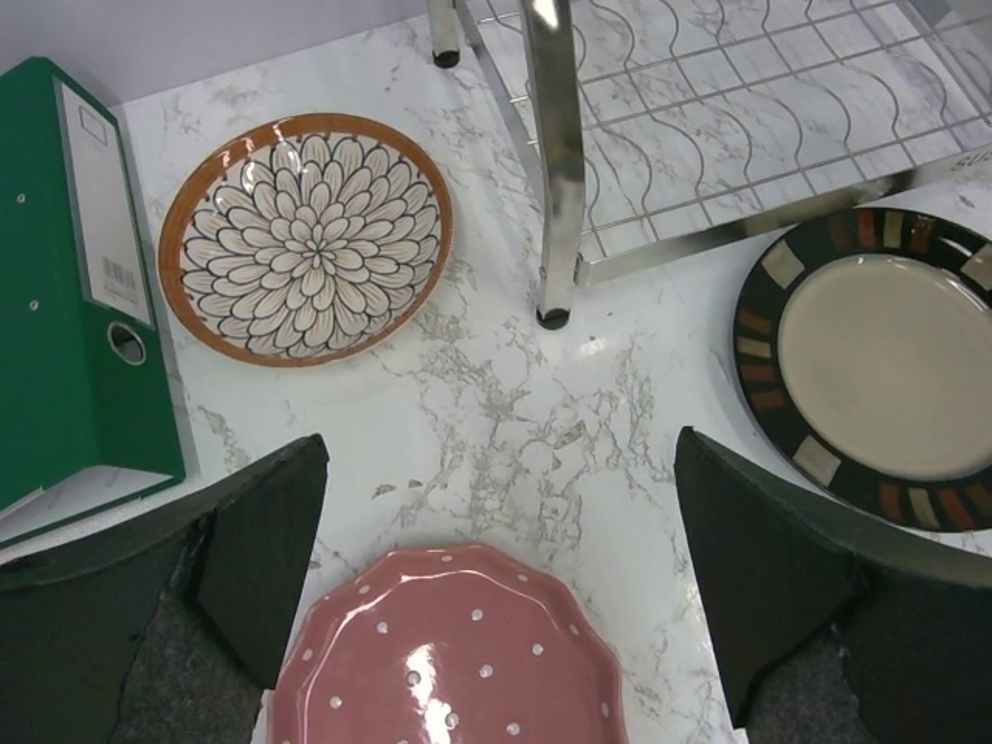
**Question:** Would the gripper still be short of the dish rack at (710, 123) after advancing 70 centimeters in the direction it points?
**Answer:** No

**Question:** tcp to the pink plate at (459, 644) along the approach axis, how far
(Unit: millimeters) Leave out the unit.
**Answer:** 22

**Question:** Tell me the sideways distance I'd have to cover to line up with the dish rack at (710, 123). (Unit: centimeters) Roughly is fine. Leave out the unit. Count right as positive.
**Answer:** 17

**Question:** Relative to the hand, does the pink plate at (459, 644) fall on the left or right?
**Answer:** left

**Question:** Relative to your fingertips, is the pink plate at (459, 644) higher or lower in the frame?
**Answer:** Lower

